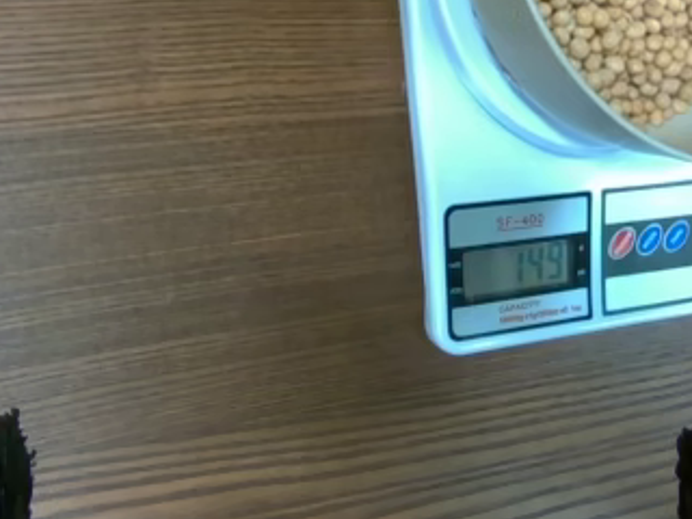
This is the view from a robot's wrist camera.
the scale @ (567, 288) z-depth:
294 mm.
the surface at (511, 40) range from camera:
213 mm.
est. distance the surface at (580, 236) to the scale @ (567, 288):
23 mm.
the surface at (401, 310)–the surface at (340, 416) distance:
49 mm.
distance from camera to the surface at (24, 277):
256 mm.
